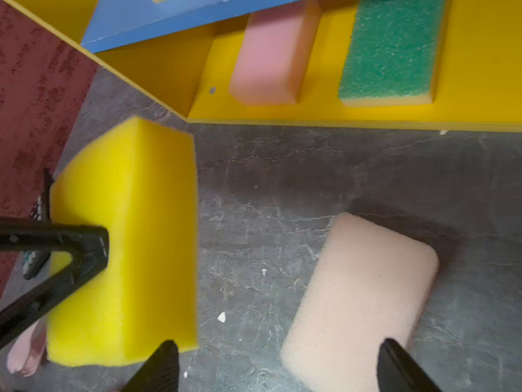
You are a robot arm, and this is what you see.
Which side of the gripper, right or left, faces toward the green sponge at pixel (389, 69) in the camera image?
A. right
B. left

A.

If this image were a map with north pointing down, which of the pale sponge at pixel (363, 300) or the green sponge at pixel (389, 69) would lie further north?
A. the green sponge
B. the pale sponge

B.

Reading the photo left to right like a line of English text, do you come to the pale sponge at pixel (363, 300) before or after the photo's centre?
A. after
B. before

A.

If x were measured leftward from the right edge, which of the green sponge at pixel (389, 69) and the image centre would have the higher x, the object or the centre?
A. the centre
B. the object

A.

